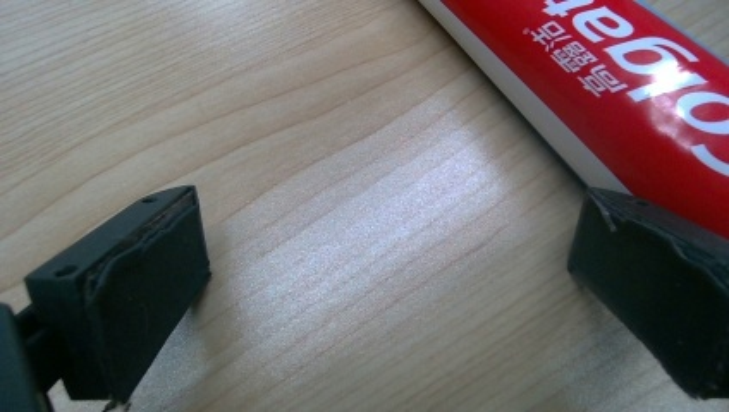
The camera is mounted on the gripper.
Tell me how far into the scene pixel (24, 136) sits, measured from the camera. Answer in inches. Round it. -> 4 inches
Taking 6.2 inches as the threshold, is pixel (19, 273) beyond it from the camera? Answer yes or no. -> no
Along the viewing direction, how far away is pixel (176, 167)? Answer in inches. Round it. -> 4 inches
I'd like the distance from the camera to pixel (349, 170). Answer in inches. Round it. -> 4 inches
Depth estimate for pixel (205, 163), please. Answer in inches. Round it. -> 4 inches
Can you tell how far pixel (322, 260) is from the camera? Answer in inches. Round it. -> 4 inches
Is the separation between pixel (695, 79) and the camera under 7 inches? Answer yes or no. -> yes
